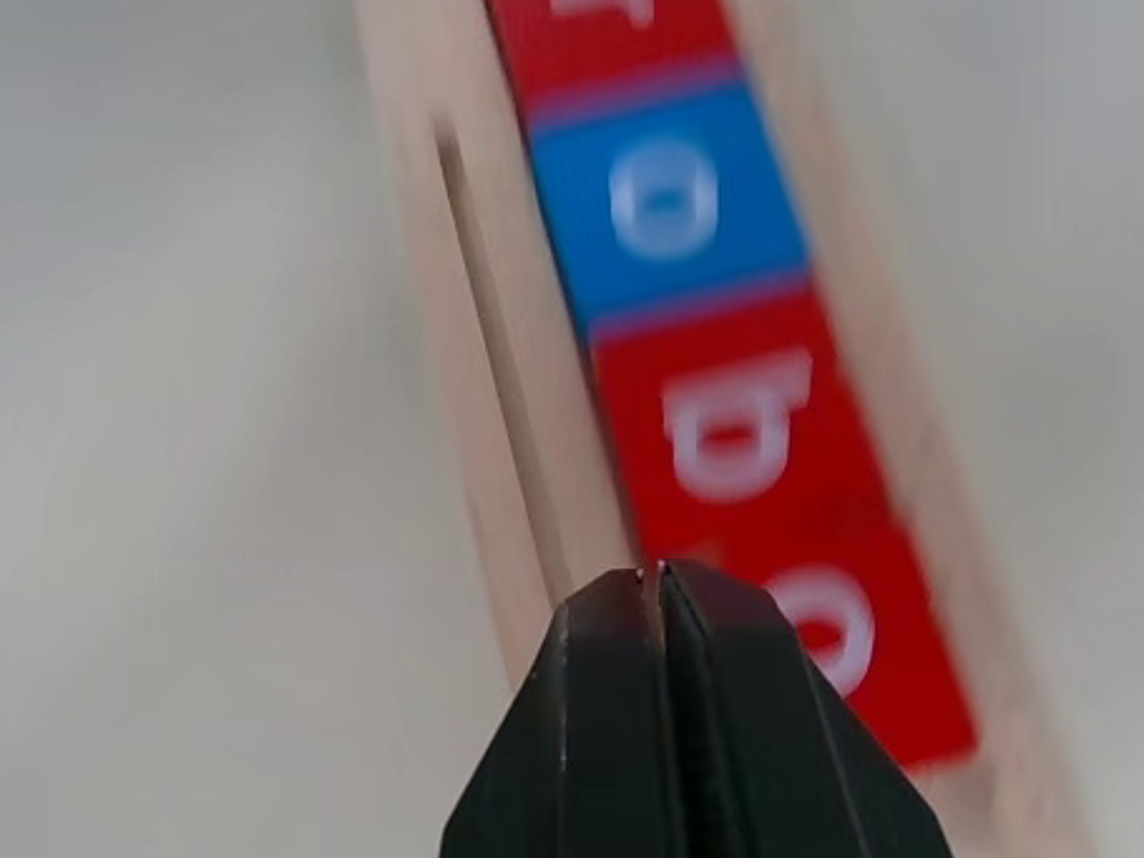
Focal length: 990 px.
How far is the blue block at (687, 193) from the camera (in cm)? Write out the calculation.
True size ≈ 2.9 cm
Edges: (551, 236), (775, 167)
Size in the image = √((775 − 551)² + (236 − 167)²) = 234 px
Distance from the camera = focal length × true size ÷ size in the image = 990 × 2.9 ÷ 234 = 12.3 cm
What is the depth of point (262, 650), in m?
0.137
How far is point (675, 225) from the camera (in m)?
0.121
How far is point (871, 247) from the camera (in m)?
0.137
